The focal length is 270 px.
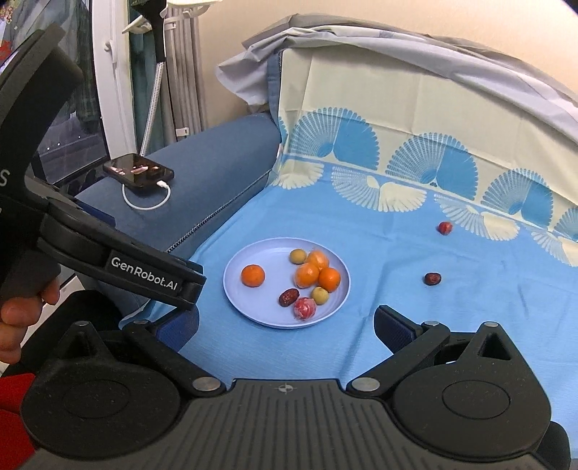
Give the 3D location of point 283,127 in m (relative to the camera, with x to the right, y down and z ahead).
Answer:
(-0.011, -0.341, 0.752)

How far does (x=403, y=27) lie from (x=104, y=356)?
97.0 centimetres

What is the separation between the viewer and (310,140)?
733 millimetres

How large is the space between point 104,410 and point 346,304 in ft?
1.27

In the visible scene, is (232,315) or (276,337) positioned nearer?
(276,337)

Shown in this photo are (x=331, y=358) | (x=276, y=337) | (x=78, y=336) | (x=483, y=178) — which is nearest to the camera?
(x=78, y=336)

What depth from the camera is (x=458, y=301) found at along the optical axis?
15.27 inches

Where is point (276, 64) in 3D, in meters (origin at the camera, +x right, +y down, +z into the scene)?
(-0.034, -0.540, 0.693)

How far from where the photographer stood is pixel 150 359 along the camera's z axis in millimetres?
67

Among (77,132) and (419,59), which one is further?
(77,132)

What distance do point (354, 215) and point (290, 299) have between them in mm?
303

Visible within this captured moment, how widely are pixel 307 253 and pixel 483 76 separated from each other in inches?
26.22

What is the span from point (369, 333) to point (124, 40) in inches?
48.50

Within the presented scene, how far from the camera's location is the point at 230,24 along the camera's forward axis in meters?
0.80

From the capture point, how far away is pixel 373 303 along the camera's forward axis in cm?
39.8

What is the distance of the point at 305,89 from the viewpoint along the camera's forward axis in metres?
0.69

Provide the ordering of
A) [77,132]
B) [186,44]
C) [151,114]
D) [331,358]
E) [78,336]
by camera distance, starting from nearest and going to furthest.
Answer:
[78,336] → [331,358] → [151,114] → [186,44] → [77,132]

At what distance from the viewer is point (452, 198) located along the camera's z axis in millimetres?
648

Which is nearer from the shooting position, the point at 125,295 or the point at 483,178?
the point at 125,295

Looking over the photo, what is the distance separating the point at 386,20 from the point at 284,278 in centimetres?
83.5

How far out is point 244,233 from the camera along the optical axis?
21.39 inches

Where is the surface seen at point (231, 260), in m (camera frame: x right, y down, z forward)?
(-0.092, 0.030, 0.440)

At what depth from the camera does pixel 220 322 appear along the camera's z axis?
0.37 metres
